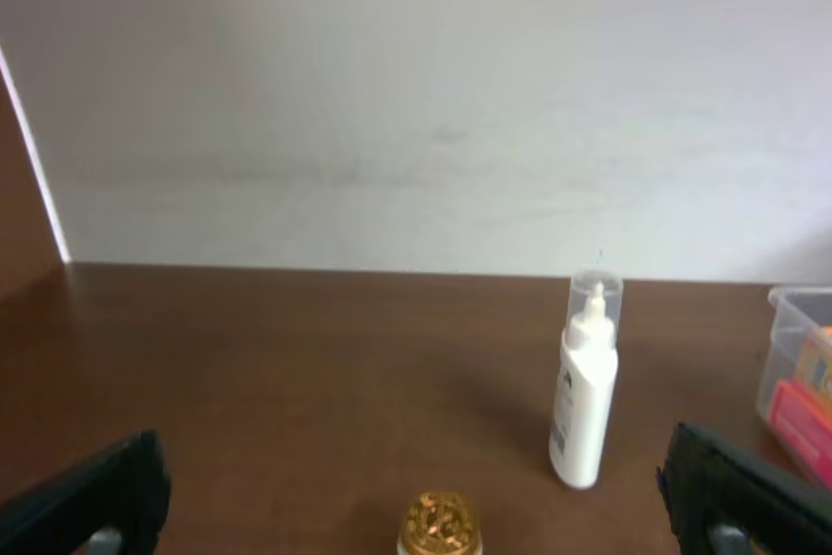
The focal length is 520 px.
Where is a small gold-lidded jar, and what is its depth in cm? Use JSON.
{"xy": [442, 532], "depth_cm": 25.9}
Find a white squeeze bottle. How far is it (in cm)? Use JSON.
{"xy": [586, 380], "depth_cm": 30.7}
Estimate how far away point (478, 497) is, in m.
0.337
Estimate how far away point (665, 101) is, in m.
0.552
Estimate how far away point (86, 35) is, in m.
0.590
